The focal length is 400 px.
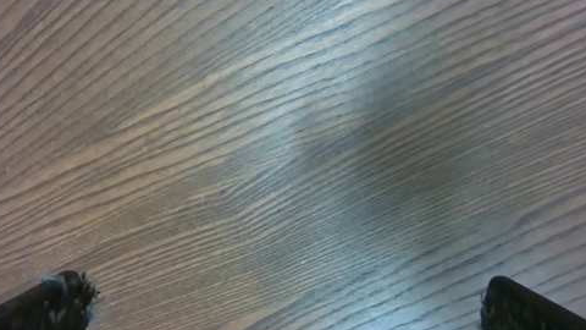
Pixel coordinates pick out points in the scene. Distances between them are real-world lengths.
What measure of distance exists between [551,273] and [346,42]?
7.59 inches

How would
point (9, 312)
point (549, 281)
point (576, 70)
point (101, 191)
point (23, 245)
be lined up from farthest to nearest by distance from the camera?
1. point (23, 245)
2. point (101, 191)
3. point (549, 281)
4. point (576, 70)
5. point (9, 312)

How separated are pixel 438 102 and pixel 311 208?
105mm

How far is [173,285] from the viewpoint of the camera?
0.299 meters

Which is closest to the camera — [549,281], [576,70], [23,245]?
[576,70]

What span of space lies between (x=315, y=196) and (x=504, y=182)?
117mm

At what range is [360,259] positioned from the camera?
0.883ft

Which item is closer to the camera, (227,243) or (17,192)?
(227,243)

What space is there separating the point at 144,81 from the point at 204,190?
0.085 meters

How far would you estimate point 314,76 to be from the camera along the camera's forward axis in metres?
0.249

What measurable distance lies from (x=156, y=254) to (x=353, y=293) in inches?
5.74

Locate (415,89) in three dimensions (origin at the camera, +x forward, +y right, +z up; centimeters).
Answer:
(24.0, 7.5, 4.6)

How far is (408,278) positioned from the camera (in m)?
0.266

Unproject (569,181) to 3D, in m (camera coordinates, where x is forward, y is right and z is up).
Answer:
(0.236, 0.165, -0.010)

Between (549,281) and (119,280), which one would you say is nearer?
(549,281)

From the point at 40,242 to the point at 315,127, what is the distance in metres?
0.237

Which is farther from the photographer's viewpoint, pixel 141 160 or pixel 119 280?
pixel 119 280

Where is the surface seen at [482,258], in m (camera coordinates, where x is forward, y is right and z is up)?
(0.255, 0.121, -0.059)

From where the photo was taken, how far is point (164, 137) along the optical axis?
27.6cm

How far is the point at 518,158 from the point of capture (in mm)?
238

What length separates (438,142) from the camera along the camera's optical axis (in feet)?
0.802

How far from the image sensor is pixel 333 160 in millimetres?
258

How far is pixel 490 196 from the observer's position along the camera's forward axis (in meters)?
0.246
